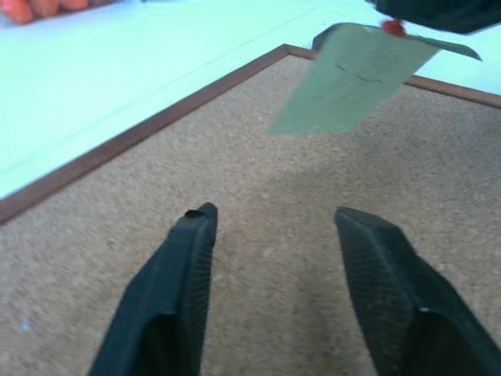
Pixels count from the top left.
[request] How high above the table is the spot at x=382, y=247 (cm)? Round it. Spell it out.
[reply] Five centimetres
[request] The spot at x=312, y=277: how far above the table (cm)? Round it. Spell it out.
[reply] Zero centimetres
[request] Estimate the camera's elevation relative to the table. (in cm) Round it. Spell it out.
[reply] Twelve centimetres
